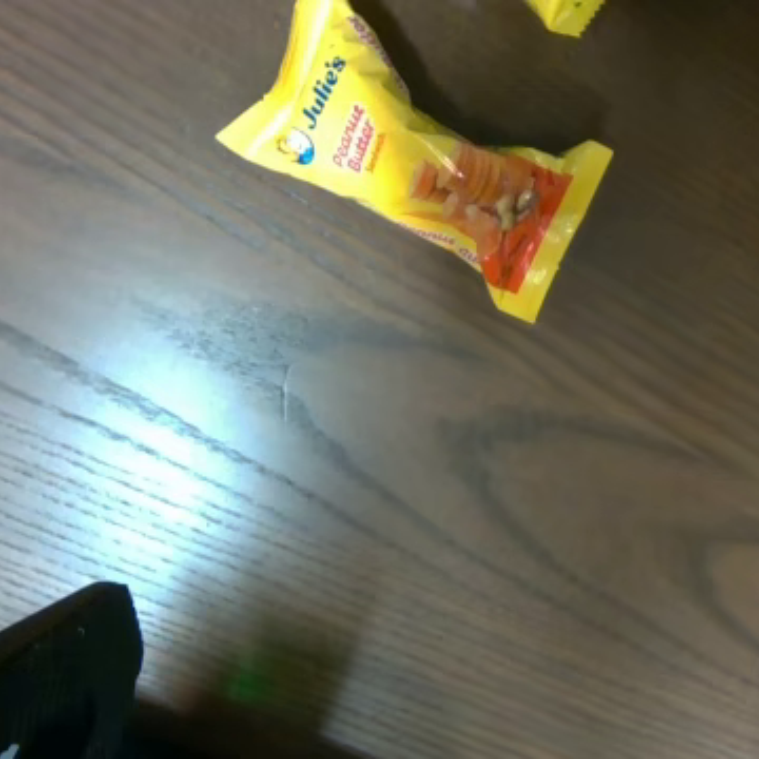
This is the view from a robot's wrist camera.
distance, fingertips to the yellow packet at (332,129): 0.17m.
